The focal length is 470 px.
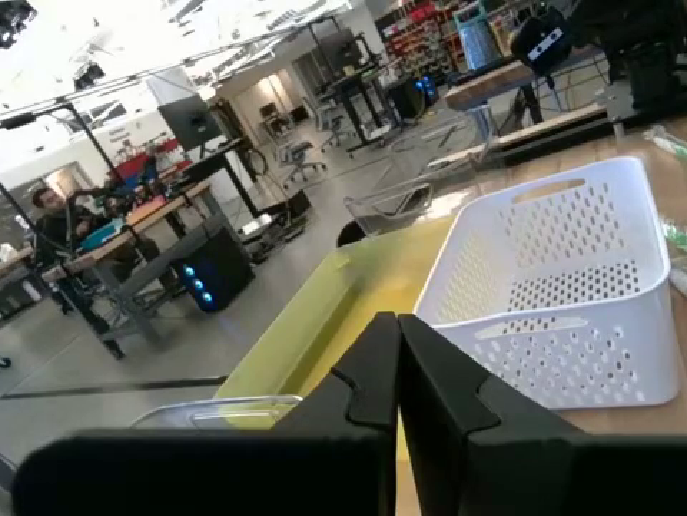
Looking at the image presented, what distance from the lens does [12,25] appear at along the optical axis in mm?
3739

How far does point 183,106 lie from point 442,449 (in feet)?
15.722

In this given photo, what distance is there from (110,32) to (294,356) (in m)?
5.404

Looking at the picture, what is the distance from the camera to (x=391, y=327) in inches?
3.78

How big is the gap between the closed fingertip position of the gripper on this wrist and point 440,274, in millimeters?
256

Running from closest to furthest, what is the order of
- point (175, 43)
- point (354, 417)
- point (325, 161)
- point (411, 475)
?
1. point (354, 417)
2. point (411, 475)
3. point (175, 43)
4. point (325, 161)

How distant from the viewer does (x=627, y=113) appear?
625 millimetres

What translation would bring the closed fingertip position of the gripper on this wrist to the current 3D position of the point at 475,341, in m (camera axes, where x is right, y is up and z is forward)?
(0.064, -0.029, 0.160)

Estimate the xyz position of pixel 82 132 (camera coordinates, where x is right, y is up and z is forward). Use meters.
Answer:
(-2.535, 1.216, 4.564)

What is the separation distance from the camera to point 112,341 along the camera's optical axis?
3927mm

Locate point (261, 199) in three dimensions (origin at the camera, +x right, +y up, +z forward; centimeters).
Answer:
(-94.4, 66.7, 539.0)

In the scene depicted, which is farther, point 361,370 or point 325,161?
point 325,161

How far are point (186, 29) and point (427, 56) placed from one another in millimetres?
2655

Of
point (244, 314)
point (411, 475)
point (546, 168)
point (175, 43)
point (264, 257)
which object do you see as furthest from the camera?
point (175, 43)

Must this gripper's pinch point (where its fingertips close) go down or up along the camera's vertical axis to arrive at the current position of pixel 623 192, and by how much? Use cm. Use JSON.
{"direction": "up", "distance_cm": 7.4}

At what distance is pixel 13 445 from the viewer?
3103 millimetres

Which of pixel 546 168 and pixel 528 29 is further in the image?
pixel 546 168

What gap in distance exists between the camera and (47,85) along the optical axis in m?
4.513

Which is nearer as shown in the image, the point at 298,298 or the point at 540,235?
the point at 540,235

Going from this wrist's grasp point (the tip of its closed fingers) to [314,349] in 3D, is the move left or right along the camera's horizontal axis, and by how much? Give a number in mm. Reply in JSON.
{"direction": "left", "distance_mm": 45}

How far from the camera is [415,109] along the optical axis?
5.342 metres

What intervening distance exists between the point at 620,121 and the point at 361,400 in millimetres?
717

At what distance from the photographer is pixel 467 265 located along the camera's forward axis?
0.402 meters

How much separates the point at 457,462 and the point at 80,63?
5.602m

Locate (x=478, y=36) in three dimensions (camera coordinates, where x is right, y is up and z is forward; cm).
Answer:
(62.0, 101.3, 210.0)

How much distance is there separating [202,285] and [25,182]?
214.7 centimetres

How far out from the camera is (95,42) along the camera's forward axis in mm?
4661
